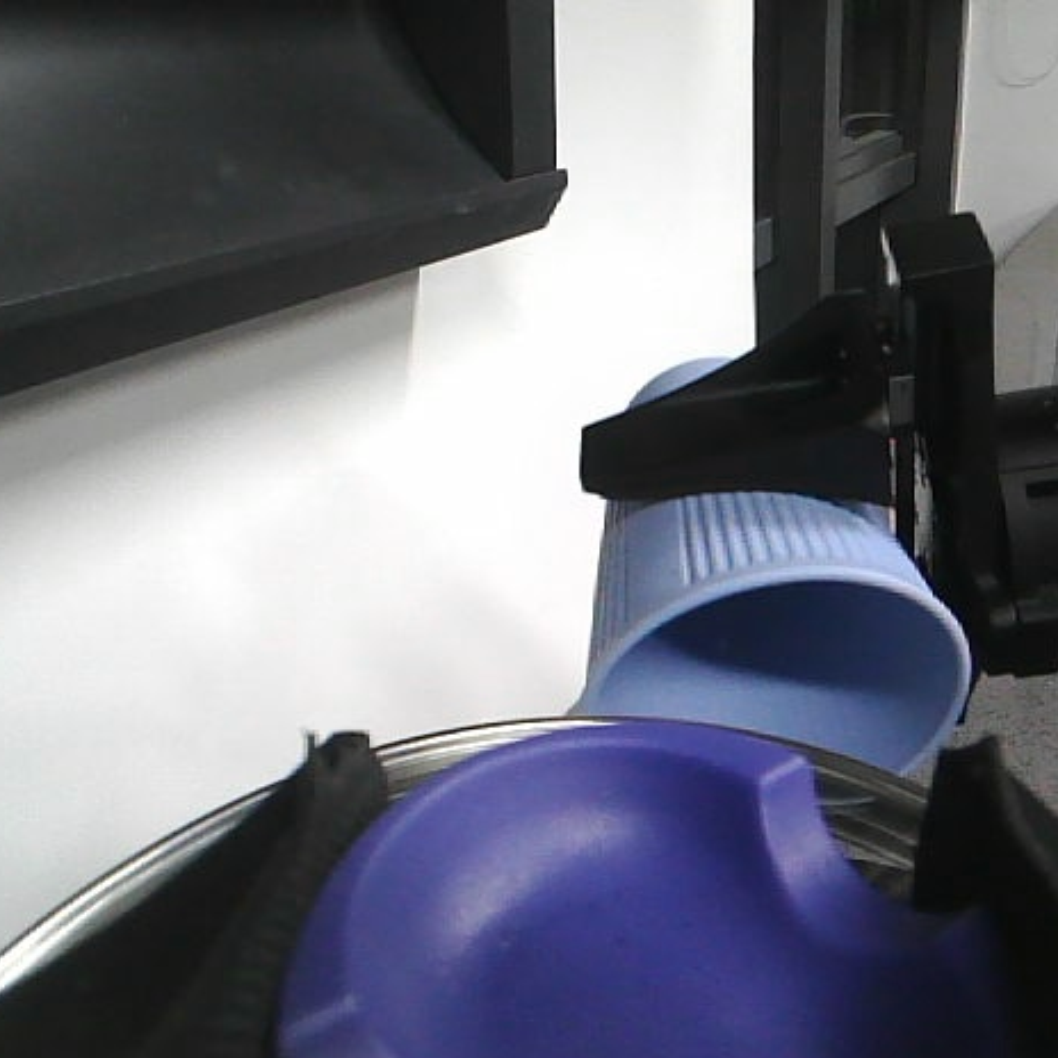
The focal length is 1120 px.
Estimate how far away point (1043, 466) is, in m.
0.251
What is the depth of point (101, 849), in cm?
37.5
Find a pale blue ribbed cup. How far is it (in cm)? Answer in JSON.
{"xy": [769, 614], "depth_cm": 28.0}
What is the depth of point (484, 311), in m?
0.521
